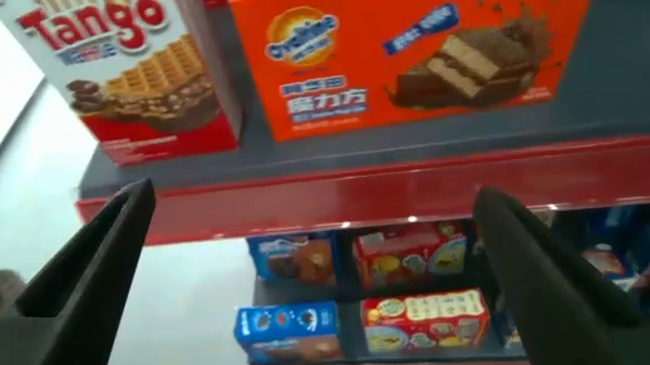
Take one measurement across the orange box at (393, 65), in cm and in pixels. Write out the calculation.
Real size ~ 16.6 cm
Edges: (250, 65), (564, 65)
Size in the image = 564 - 250 = 314 px
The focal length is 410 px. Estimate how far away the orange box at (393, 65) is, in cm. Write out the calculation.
Distance from the camera = focal length * real size / size in the image = 410 * 16.6 / 314 = 21.7 cm
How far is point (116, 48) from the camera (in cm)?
20.7
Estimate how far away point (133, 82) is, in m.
0.223
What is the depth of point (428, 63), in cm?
21.4
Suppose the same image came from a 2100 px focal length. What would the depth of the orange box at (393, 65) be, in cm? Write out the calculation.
Distance from the camera = focal length * real size / size in the image = 2100 * 16.6 / 314 = 111.0 cm
